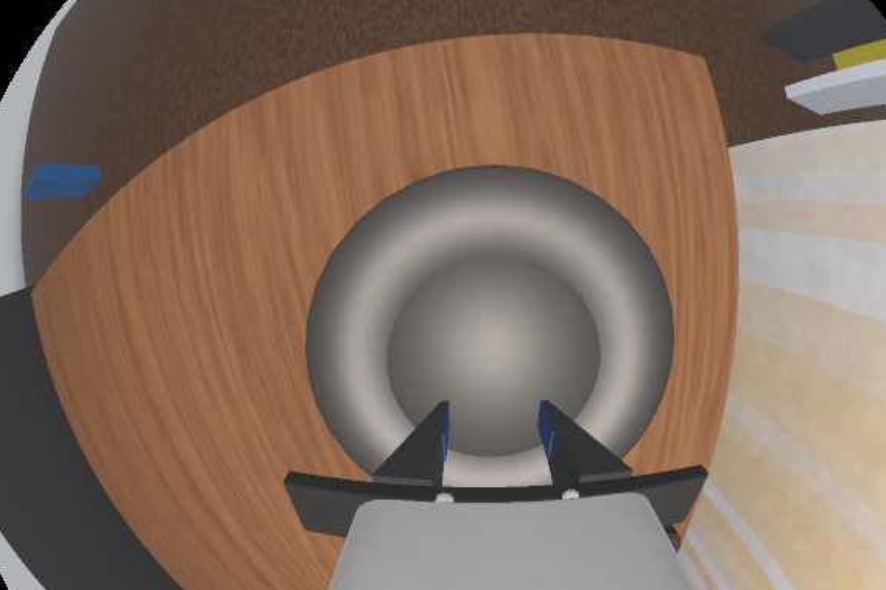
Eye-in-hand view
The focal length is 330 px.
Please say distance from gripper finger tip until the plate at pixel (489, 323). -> 0.065m
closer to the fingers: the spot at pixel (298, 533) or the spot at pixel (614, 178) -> The spot at pixel (614, 178)
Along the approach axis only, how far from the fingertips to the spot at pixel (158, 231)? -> 0.062m
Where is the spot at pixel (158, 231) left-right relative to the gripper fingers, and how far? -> 0.265m to the left
